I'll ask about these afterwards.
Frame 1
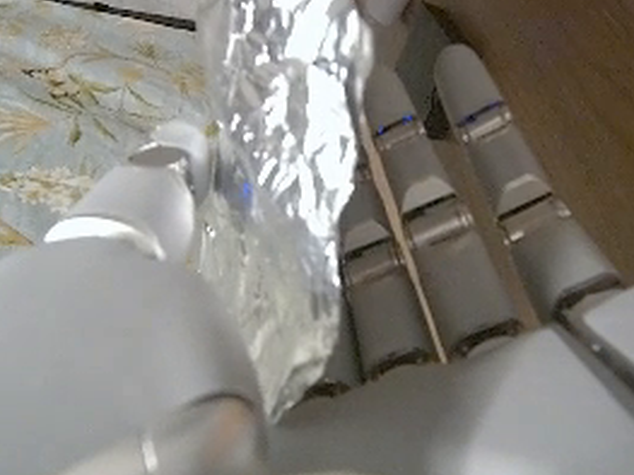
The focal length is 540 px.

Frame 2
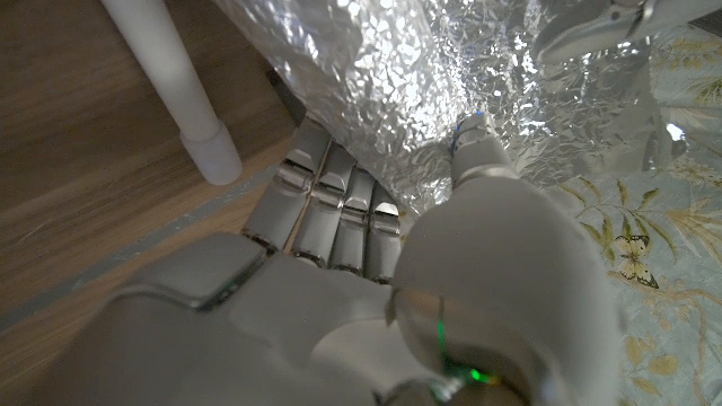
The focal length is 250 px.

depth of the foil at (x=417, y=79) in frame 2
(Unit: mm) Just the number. 91
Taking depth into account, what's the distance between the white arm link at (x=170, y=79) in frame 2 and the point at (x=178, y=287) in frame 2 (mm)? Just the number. 160
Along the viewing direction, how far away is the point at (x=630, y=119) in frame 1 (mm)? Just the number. 252
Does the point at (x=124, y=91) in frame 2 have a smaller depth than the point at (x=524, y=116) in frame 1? yes
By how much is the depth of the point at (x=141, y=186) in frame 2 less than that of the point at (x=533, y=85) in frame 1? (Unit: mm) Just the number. 97
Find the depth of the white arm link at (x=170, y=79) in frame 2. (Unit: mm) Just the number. 158
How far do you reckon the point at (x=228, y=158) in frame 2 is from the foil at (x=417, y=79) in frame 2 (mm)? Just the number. 184
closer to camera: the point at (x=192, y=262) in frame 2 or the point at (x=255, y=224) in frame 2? point at (x=192, y=262) in frame 2
